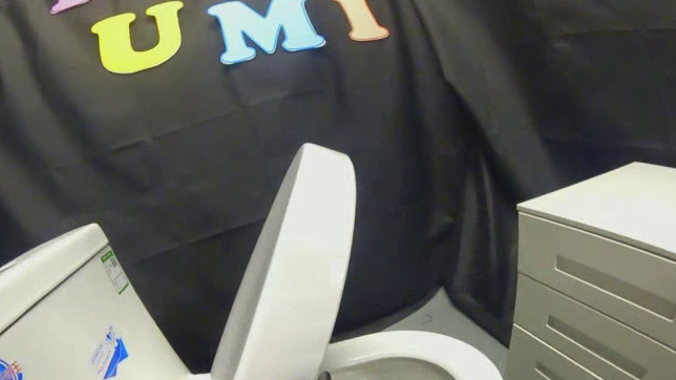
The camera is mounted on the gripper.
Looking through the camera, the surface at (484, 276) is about 1070 millimetres away.
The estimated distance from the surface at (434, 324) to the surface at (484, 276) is 258 millimetres.
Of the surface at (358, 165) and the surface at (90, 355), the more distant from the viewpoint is the surface at (358, 165).
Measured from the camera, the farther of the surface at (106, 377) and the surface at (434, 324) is the surface at (434, 324).
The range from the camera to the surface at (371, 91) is 1109 millimetres.
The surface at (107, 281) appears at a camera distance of 315 millimetres.
